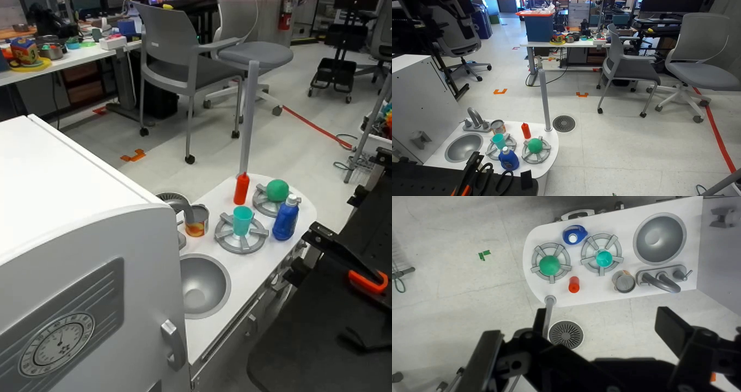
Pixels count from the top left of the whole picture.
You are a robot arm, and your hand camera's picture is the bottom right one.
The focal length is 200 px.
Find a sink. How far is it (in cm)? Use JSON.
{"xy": [660, 238], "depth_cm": 67.2}
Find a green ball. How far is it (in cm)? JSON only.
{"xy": [549, 265], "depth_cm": 61.7}
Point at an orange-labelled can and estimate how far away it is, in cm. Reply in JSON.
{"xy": [624, 281], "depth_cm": 64.0}
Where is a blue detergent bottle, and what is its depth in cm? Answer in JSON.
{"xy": [573, 235], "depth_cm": 55.0}
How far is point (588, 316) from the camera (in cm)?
132.1
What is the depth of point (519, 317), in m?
1.33
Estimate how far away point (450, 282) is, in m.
1.23
